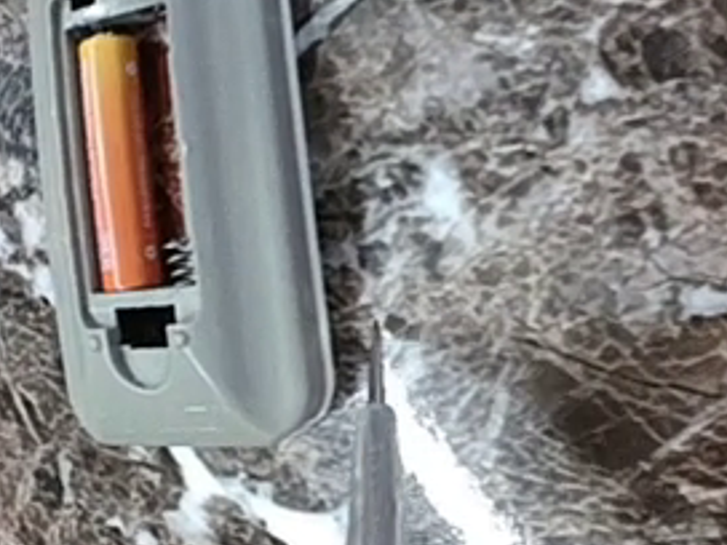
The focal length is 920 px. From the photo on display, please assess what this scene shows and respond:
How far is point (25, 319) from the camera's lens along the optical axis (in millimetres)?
182

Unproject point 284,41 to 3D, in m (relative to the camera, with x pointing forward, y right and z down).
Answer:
(0.143, -0.013, -0.037)

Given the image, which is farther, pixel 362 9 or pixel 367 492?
pixel 362 9

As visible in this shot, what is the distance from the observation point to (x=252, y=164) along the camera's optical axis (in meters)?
0.139

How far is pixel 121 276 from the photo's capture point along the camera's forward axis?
146mm

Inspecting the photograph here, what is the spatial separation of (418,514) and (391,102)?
70 mm

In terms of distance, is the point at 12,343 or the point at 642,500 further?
the point at 12,343

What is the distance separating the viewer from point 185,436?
0.486ft

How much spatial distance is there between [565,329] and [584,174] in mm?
24

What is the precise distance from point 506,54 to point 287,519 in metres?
0.091

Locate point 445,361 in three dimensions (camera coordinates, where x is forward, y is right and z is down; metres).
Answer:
(0.150, 0.013, 0.015)

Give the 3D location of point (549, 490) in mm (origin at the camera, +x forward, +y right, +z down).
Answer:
(145, 30, 36)

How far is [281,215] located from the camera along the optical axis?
0.141m

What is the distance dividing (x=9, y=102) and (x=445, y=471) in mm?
114

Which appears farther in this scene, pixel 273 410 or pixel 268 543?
pixel 268 543

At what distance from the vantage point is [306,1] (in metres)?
0.152

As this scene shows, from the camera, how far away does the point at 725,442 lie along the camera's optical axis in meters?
0.134

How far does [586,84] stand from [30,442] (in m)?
0.133

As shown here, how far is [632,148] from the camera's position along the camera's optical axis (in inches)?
5.31

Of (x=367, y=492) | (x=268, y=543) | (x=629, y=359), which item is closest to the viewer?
(x=367, y=492)

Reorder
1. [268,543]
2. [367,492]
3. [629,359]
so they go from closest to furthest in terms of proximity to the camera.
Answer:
[367,492] < [629,359] < [268,543]

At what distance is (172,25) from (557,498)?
98mm

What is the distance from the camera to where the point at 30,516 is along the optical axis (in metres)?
0.188
